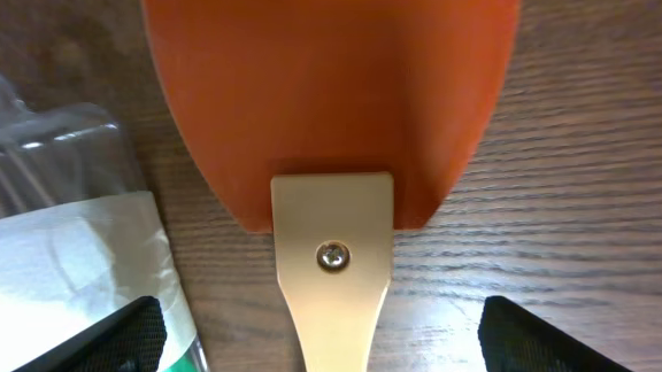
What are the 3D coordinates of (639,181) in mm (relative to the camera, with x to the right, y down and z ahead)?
(97, -1, 120)

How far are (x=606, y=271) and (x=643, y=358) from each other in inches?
1.43

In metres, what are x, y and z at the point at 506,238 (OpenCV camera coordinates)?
(0.057, 0.017, 0.124)

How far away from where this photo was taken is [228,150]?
0.10 m

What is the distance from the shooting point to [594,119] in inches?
4.55

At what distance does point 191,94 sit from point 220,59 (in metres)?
0.01

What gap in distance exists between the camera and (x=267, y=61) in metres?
0.10

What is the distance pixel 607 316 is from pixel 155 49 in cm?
16.6

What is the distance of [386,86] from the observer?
0.10 m

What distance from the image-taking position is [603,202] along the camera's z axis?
4.78 inches

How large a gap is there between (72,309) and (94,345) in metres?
0.04

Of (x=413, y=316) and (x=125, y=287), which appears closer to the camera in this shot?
(x=125, y=287)

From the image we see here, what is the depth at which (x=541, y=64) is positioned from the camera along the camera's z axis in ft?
0.37

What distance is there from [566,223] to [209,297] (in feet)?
0.40

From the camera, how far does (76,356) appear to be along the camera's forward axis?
63 mm

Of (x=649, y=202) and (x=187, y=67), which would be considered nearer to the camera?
(x=187, y=67)

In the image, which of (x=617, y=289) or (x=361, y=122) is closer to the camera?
(x=361, y=122)

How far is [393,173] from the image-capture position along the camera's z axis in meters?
0.10

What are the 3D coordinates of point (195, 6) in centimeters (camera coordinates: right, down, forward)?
(-3.6, -4.7, 9.5)

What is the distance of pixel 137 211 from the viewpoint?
0.10 meters
